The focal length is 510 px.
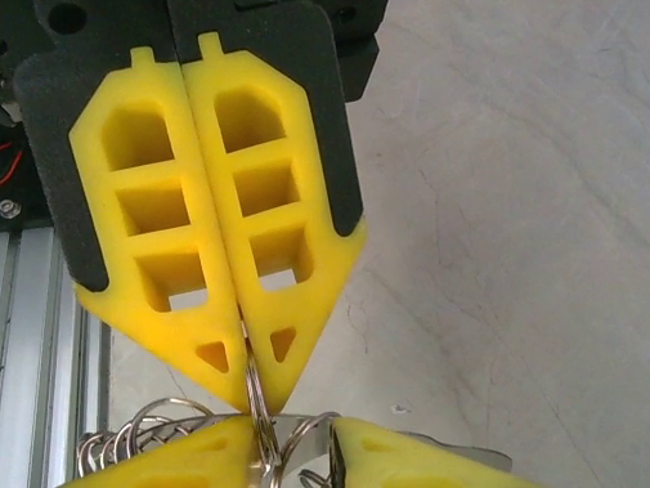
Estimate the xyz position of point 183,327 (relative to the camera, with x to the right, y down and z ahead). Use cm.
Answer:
(-2.4, 1.4, 8.5)

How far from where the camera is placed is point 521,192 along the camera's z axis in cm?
38.9

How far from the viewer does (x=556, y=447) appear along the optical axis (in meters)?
0.289

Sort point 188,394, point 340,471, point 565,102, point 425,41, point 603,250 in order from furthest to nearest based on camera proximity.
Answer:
1. point 425,41
2. point 565,102
3. point 603,250
4. point 188,394
5. point 340,471

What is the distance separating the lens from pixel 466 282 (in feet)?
1.124

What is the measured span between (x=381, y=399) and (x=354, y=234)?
0.740 ft

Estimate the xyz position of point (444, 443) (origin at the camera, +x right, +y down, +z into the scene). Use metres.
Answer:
(0.066, 0.111, 0.284)

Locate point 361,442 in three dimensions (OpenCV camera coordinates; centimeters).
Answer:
(0.6, 3.1, 7.9)

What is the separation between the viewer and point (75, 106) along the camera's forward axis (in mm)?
78

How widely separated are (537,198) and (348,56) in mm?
298

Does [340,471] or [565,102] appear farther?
[565,102]

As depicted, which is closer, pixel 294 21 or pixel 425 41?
pixel 294 21

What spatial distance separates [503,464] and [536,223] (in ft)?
0.567

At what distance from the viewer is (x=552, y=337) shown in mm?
326

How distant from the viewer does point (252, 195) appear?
9.1 centimetres

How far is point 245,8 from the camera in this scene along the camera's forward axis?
85 mm

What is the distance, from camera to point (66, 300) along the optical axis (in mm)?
310

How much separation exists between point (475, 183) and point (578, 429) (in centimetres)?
18.1

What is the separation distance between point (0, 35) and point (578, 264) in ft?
1.181

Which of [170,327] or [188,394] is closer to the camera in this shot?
[170,327]

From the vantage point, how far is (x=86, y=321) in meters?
0.306

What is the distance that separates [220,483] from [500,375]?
0.902 ft

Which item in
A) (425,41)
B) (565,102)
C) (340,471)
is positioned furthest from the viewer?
(425,41)
